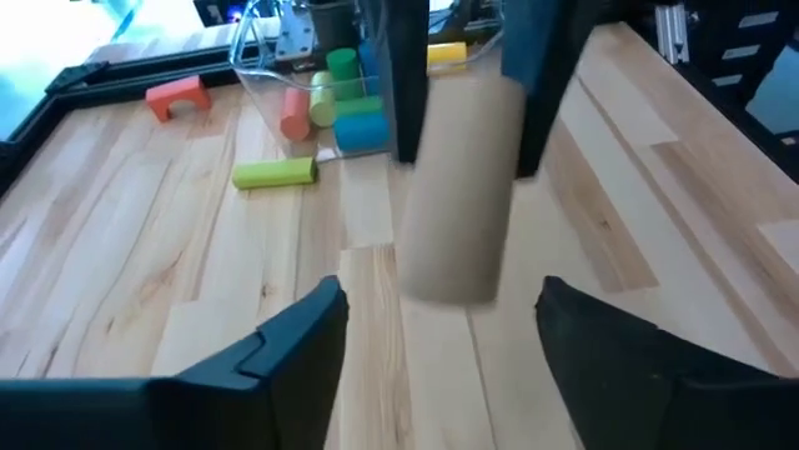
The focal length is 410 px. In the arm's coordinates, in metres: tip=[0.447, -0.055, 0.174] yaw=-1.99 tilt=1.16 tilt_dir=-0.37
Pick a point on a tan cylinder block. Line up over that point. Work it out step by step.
Tan cylinder block: pixel (456, 199)
Where the gripper would land: (440, 299)
Error right in the image ≈ 0.006 m
Error up in the image ≈ 0.015 m
Image right, in the arm's axes = (cos(yaw), sin(yaw)) = (cos(-1.99), sin(-1.99)) = (-0.407, -0.913)
Image up, in the arm's axes = (-sin(yaw), cos(yaw)) = (0.913, -0.407)
Move = error right · image right + error up · image up = 0.006 · (-0.407, -0.913) + 0.015 · (0.913, -0.407) = (0.011, -0.012) m
New position = tip + move = (0.447, -0.055) + (0.011, -0.012) = (0.458, -0.067) m
Length of the move = √(0.011² + (-0.012)²) = 0.016 m
Lined up to begin with (within 0.02 m)? 0.016 < 0.02, so yes
